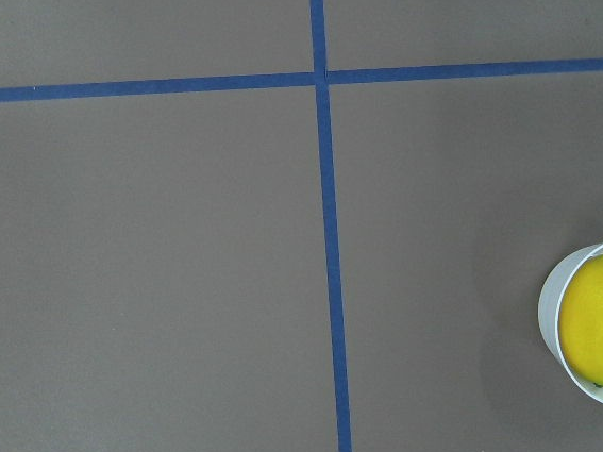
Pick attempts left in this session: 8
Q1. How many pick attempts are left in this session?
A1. There are 8 pick attempts left.

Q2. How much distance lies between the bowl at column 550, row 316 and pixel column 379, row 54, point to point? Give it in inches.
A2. 8.9 in

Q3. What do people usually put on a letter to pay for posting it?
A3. A postage stamp

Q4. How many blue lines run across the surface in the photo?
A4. There are two blue lines.

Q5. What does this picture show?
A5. It shows a grey surface with two crossing blue lines and, at the right edge, part of a round white container with yellow inside.

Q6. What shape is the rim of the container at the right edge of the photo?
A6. The rim is round.

